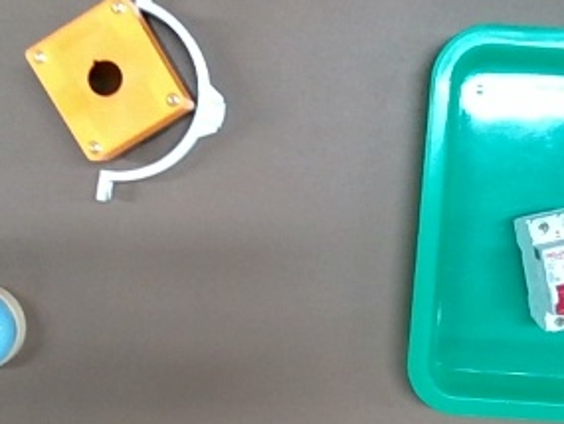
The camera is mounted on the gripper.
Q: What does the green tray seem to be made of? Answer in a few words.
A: Shiny plastic
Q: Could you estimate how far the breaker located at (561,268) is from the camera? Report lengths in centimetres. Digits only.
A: 47.0
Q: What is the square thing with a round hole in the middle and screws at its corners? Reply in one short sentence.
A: It looks like an orange-yellow box for mounting a push button.
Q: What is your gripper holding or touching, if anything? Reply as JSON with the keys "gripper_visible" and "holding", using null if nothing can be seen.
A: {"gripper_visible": false, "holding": null}
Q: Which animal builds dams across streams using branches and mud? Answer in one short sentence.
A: Beavers build dams from branches and mud.
